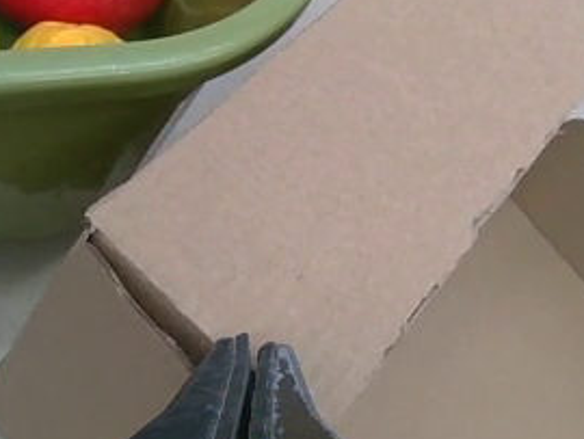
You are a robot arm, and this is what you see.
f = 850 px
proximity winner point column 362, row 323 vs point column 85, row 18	Point column 362, row 323
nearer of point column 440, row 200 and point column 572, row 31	Point column 440, row 200
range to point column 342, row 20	0.191m
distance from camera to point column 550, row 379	0.397m
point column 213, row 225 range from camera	0.159m
